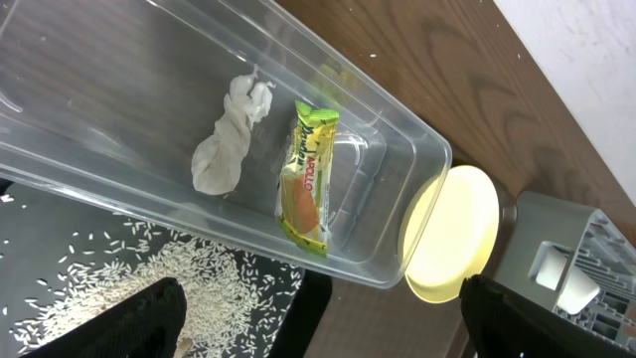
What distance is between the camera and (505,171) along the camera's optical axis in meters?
0.49

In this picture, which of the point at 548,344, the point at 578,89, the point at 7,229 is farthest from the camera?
the point at 578,89

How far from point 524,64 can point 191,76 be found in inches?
18.43

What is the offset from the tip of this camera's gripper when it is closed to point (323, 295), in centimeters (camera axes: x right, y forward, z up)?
(0.4, 25.5, -9.2)

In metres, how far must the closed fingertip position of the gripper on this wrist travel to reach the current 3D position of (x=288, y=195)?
0.15

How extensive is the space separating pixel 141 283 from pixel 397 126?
24.6cm

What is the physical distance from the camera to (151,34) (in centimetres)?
23.6

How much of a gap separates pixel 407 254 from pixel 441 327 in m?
0.28

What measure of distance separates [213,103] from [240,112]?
3.4cm

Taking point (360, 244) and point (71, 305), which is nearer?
point (71, 305)

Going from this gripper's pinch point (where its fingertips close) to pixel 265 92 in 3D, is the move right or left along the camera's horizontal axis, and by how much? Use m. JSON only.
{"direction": "left", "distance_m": 0.040}

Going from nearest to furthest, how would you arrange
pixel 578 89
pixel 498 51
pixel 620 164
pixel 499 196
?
pixel 498 51 → pixel 499 196 → pixel 578 89 → pixel 620 164

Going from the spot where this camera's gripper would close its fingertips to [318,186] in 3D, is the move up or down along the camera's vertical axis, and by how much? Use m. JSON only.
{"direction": "up", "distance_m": 0.028}

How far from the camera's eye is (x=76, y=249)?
23.3 cm

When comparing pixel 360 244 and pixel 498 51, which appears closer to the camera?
pixel 360 244

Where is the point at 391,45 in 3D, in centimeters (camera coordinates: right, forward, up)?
(7.6, 34.8, 14.5)

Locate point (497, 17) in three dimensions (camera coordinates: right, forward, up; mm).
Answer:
(237, 428, 217)

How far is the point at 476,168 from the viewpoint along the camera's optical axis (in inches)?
16.64

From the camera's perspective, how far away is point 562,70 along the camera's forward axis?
505 mm

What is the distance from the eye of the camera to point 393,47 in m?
0.35

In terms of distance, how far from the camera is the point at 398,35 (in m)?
0.35

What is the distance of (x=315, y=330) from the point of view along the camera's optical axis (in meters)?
0.35

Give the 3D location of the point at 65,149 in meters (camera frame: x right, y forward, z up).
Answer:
(-0.175, 0.219, 0.021)

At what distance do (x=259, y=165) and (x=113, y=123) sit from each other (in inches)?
4.59

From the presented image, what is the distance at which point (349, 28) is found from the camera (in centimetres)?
32.0

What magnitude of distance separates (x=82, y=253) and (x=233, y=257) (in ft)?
0.37
